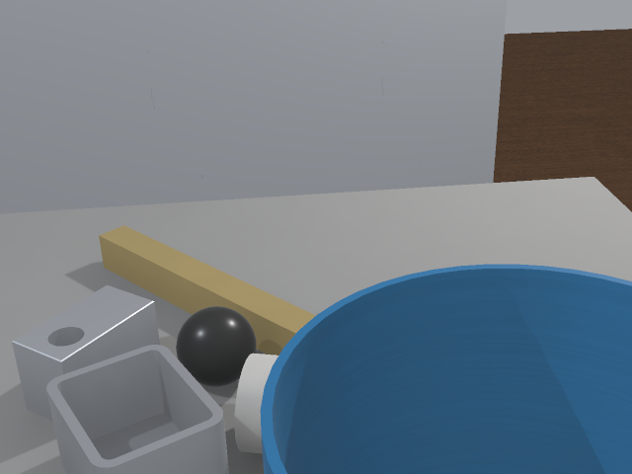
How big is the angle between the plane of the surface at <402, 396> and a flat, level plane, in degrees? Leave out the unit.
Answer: 90
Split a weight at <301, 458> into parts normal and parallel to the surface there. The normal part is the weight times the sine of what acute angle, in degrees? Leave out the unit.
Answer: 0
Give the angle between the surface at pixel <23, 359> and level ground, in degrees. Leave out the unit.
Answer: 90
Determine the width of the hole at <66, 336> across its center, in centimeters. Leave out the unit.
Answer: 1.6
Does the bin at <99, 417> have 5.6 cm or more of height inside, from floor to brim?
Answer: No.
